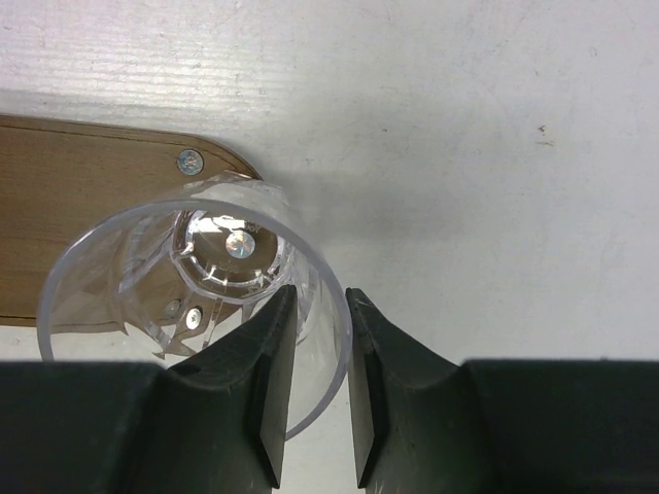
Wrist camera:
Who's closer to the camera, pixel (x=645, y=204) or pixel (x=361, y=312)?
pixel (x=361, y=312)
What's the z-distance of pixel (x=472, y=199) from the camera in millimeters? Number only.
228
What depth would a depth sensor at the camera report for pixel (x=407, y=325) in millimeters? Number only.
249
Could you estimate how far pixel (x=377, y=333) is from the camera in millimeters? Number only.
97
